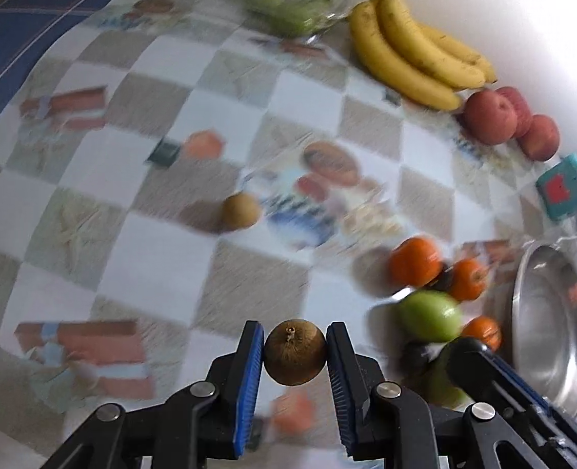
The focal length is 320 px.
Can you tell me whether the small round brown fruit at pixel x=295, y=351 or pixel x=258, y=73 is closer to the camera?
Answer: the small round brown fruit at pixel x=295, y=351
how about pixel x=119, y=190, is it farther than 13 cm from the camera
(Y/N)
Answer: Y
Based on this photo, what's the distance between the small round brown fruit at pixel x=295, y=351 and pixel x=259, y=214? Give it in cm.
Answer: 13.4 cm
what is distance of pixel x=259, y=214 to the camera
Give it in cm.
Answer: 22.8 cm
